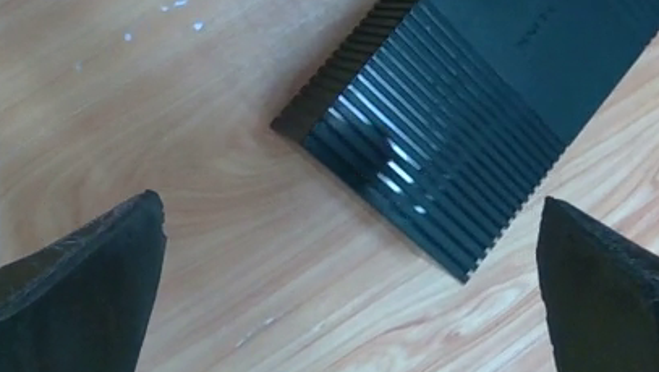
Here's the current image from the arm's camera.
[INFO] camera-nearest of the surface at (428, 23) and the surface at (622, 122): surface at (428, 23)
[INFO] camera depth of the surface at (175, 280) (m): 0.199
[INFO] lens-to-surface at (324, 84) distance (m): 0.184
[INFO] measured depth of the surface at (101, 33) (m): 0.177
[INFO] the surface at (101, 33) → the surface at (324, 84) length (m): 0.058
